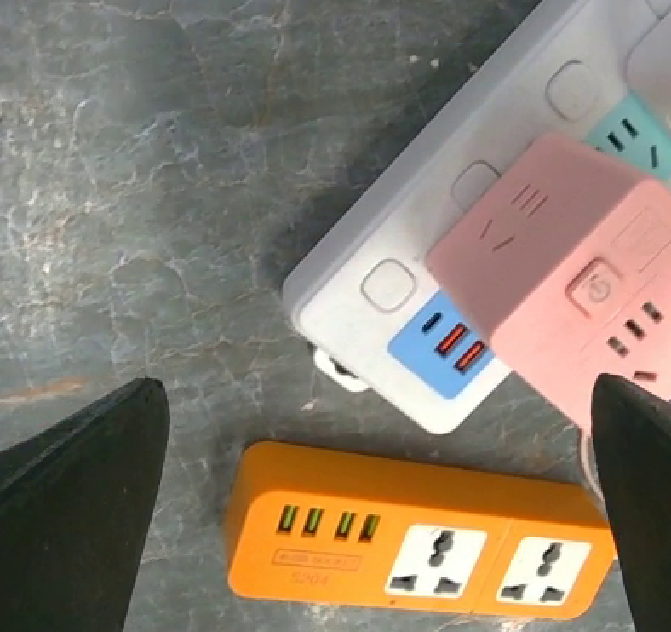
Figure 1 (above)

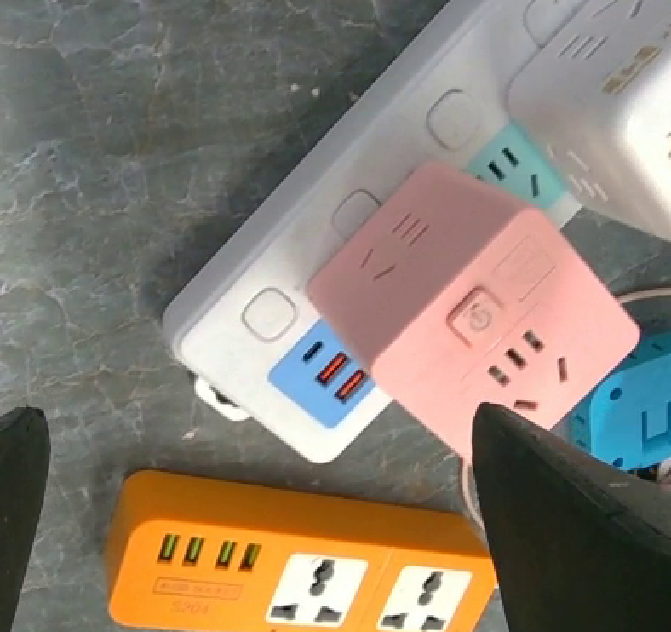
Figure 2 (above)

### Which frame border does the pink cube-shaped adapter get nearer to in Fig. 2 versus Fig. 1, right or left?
left

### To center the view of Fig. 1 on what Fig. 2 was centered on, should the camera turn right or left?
right

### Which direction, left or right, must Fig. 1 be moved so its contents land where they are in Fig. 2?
left

